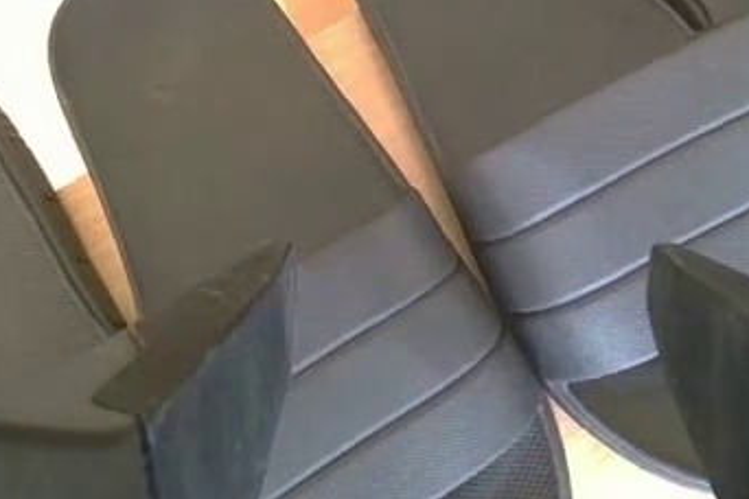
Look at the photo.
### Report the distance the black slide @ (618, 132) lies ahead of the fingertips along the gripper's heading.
about 2.7 inches

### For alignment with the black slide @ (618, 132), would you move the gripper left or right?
right

